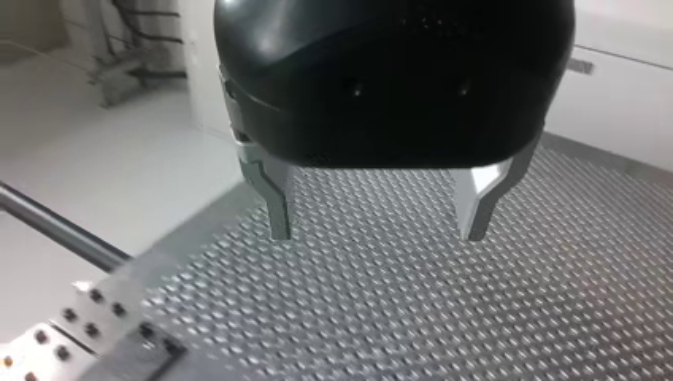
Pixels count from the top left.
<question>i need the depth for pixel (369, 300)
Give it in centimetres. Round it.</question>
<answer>51 cm</answer>
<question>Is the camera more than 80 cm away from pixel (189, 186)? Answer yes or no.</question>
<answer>yes</answer>
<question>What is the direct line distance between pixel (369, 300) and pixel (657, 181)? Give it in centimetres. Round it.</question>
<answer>54 cm</answer>
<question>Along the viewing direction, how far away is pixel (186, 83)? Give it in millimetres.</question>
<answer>2386 mm</answer>
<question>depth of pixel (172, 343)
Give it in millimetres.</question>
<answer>438 mm</answer>
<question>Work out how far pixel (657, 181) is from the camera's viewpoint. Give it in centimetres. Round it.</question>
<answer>75 cm</answer>
